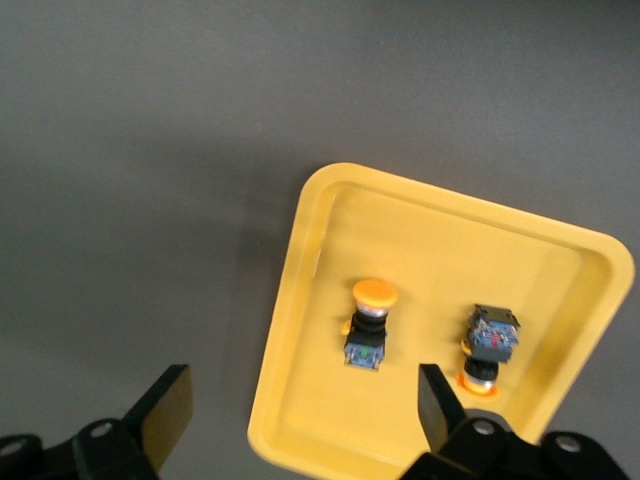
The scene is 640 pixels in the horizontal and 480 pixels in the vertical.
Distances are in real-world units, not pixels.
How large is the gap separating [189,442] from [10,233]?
1.028ft

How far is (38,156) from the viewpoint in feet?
1.231

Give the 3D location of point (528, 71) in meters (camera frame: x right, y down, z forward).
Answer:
(0.153, -0.127, 0.285)

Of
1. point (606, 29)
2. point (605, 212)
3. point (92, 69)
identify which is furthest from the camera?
point (92, 69)

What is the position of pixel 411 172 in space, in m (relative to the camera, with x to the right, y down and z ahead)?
(0.074, -0.058, 0.323)

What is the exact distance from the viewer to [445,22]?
28.3 centimetres

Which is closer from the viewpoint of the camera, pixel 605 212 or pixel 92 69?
pixel 605 212

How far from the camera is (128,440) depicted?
3.93 inches

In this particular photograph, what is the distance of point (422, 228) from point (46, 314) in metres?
0.428

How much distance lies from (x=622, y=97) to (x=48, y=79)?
0.475m

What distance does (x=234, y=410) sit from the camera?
1.449 ft

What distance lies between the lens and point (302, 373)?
40.7 centimetres

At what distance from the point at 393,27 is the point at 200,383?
1.321 ft

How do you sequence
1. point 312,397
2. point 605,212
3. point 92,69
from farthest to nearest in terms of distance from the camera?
1. point 312,397
2. point 92,69
3. point 605,212

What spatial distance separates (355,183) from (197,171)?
0.487 ft

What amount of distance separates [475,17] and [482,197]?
13.5cm

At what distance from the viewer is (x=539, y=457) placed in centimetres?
9.7

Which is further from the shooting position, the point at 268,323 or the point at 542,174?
the point at 268,323

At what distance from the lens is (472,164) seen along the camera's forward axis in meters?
0.313

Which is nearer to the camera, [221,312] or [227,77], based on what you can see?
[227,77]

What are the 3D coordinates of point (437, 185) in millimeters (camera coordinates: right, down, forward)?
(96, -47, 323)

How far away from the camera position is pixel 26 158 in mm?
378

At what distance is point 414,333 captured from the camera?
1.219ft
